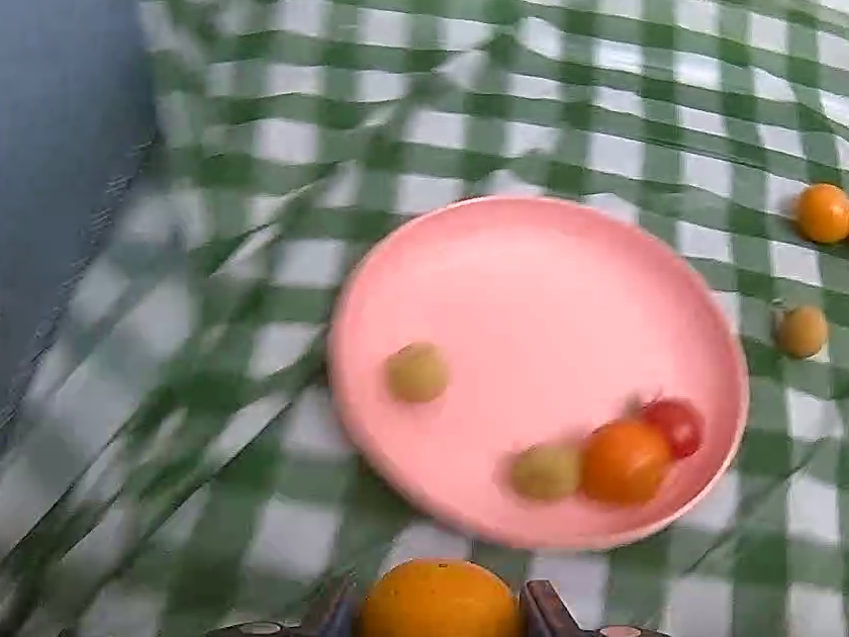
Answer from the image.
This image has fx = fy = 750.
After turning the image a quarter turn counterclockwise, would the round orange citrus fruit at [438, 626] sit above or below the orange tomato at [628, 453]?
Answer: below
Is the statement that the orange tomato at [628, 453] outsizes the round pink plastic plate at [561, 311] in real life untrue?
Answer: yes
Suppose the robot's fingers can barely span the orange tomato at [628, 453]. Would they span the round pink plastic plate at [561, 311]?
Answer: no
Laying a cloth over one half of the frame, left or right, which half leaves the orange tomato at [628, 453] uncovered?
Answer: left
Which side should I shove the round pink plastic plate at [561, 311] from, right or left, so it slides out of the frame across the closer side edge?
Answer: left
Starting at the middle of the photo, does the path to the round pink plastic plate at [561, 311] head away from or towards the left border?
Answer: away from
